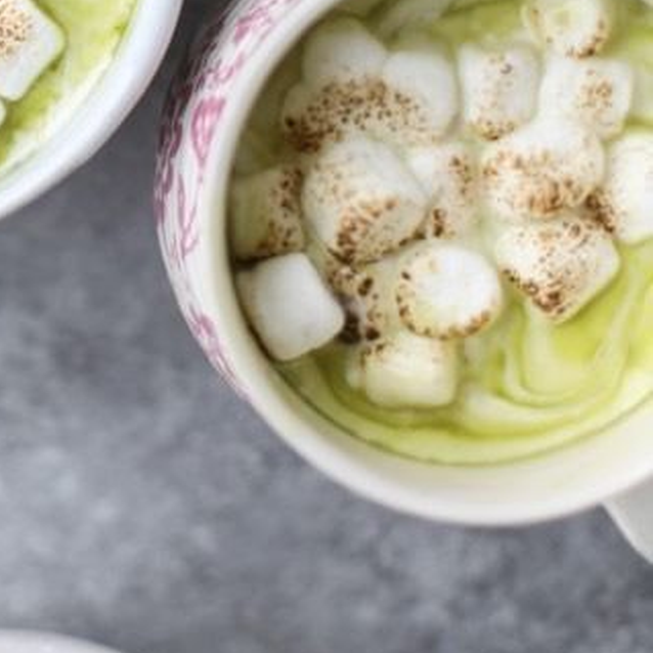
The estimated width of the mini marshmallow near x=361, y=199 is 1.6 centimeters.
